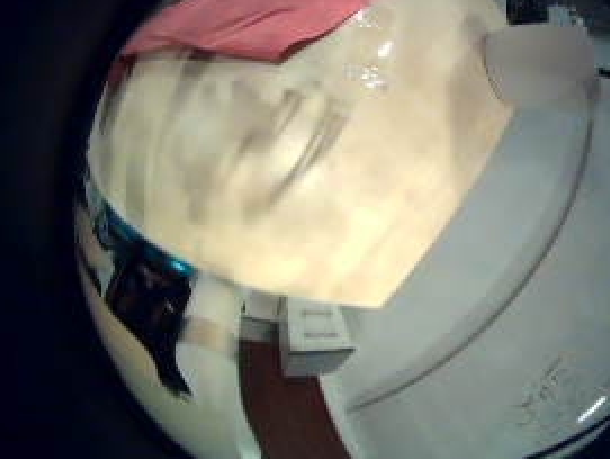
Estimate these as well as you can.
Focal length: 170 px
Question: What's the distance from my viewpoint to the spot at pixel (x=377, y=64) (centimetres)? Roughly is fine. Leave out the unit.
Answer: 13

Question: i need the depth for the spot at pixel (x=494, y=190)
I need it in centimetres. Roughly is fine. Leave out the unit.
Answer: 38

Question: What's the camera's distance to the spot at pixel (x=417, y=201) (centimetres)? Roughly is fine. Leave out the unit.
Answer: 23

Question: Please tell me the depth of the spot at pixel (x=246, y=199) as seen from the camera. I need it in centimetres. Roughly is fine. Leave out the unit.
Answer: 22

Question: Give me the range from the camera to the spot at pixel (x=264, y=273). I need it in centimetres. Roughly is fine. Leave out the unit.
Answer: 29

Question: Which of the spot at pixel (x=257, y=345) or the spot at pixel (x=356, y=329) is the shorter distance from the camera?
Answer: spot at pixel (x=356, y=329)

